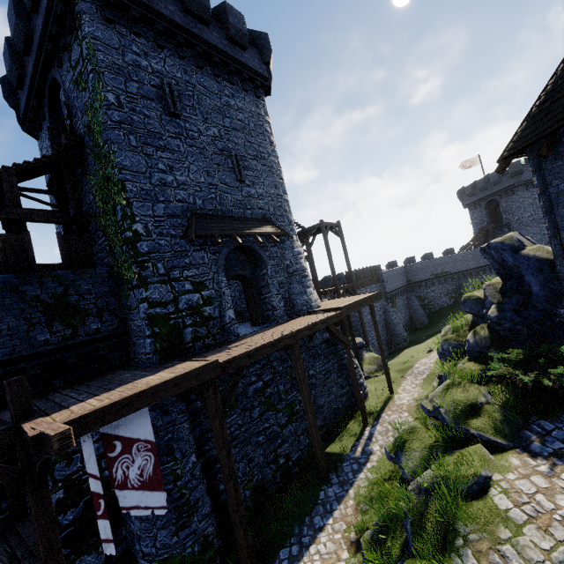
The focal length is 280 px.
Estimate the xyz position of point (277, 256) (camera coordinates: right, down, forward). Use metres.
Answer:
(-0.27, -1.38, 15.49)

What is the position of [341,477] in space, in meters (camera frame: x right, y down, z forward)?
(2.28, 7.48, 10.81)

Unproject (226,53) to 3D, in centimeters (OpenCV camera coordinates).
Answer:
(-293, -1199, 1478)

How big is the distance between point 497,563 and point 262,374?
8890mm

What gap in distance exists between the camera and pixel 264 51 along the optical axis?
17.1 metres

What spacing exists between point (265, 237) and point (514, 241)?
11.0 metres

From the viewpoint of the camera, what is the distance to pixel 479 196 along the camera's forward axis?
44.1 m

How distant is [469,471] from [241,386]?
782 cm

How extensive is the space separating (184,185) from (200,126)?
3.45m

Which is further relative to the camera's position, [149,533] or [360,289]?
[360,289]

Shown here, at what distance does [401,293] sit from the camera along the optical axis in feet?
124

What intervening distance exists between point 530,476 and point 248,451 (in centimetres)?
836

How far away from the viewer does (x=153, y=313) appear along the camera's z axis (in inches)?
397

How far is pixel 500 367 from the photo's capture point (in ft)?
27.6

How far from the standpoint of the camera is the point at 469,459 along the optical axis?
22.6ft

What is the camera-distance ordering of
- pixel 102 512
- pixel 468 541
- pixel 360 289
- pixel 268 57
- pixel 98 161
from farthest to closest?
pixel 360 289 → pixel 268 57 → pixel 98 161 → pixel 102 512 → pixel 468 541

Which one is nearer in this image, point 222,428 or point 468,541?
point 468,541

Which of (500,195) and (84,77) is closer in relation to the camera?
(84,77)

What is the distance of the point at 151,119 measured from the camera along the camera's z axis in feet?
37.4

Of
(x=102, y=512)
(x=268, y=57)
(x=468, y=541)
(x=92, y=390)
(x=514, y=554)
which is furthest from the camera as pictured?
(x=268, y=57)

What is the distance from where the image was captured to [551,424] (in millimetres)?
7195

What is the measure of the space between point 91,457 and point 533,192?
52.0 m

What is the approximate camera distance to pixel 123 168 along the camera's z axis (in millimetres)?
10258
